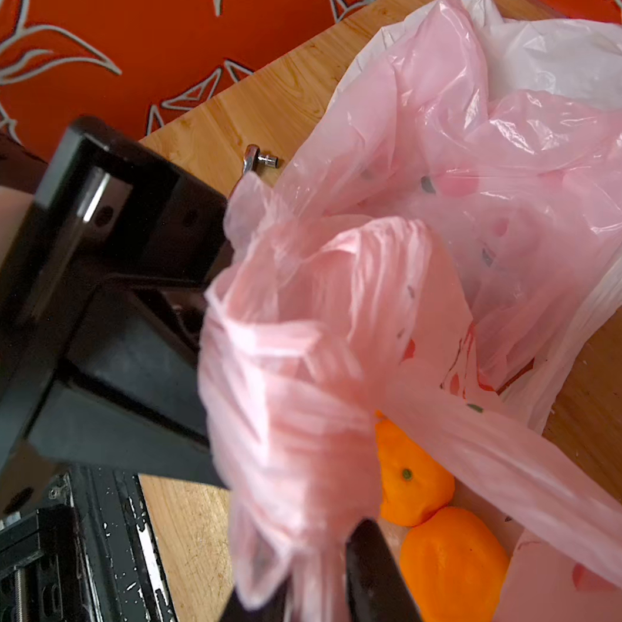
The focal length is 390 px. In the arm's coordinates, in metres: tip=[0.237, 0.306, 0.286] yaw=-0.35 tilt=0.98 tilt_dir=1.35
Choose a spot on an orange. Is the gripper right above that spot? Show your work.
Orange: pixel (454, 557)
Going straight down, the gripper lands at: (321, 523)
Gap right in the image ≈ 0.051 m
Gap up in the image ≈ -0.015 m
Image right, in the arm's axes = (cos(yaw), sin(yaw)) = (cos(-0.35), sin(-0.35)) = (0.939, -0.343)
Image up, in the arm's axes = (-sin(yaw), cos(yaw)) = (0.343, 0.939)
Move = gap right × image right + gap up × image up = 0.051 × (0.939, -0.343) + (-0.015) × (0.343, 0.939) = (0.043, -0.032) m
Target = tip + move = (0.237, 0.306) + (0.043, -0.032) = (0.280, 0.274) m
Distance to move = √(0.043² + (-0.032)²) = 0.054 m
Lined up (within 0.02 m)? 0.054 ≥ 0.02, so no
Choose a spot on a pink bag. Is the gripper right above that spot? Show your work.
Pink bag: pixel (454, 195)
Going straight down, the gripper lands at: (321, 523)
Gap right in the image ≈ 0.100 m
Gap up in the image ≈ 0.301 m
Image right, in the arm's axes = (cos(yaw), sin(yaw)) = (cos(-0.35), sin(-0.35)) = (0.939, -0.343)
Image up, in the arm's axes = (-sin(yaw), cos(yaw)) = (0.343, 0.939)
Move = gap right × image right + gap up × image up = 0.100 × (0.939, -0.343) + 0.301 × (0.343, 0.939) = (0.197, 0.248) m
Target = tip + move = (0.237, 0.306) + (0.197, 0.248) = (0.434, 0.554) m
Distance to move = √(0.197² + 0.248²) = 0.317 m
Lined up (within 0.02 m)? 0.317 ≥ 0.02, so no
